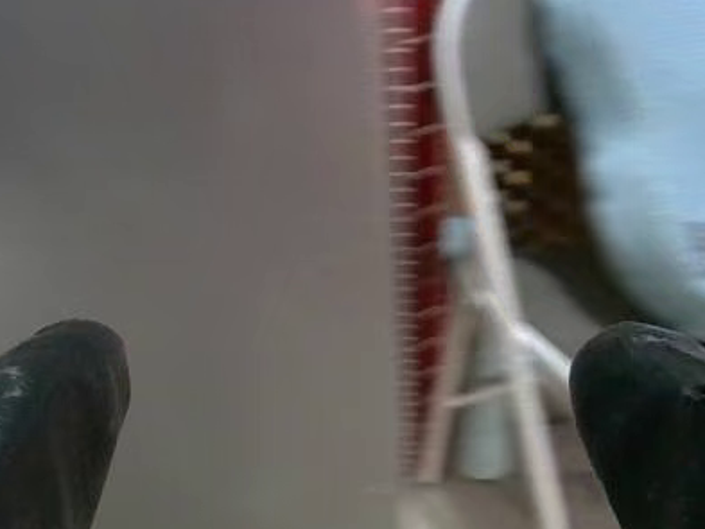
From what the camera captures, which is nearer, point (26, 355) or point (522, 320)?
point (26, 355)

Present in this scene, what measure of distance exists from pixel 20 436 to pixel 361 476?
0.32 metres

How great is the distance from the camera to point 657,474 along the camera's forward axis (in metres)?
0.08

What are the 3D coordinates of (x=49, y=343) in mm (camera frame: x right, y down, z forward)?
(-36, 9, 84)

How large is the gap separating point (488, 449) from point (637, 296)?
0.42 m

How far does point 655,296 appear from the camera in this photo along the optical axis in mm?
693

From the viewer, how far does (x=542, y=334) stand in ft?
2.49

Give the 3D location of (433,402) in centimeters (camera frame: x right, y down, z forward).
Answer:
(11.0, 19.0, 100.4)

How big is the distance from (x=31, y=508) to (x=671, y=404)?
0.215 feet

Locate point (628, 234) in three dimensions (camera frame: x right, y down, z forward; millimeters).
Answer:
(253, -27, 693)

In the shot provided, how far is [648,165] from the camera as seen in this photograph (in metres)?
0.70

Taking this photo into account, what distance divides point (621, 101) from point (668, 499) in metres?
0.69

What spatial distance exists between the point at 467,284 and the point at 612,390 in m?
0.74

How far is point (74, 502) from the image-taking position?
7.8 centimetres

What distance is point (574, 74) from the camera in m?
0.72

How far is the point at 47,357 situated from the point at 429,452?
1.02 m

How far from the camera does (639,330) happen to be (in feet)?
0.32

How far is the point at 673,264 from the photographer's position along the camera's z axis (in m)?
0.68

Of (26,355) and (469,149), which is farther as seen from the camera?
(469,149)

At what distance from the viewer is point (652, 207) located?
27.16 inches
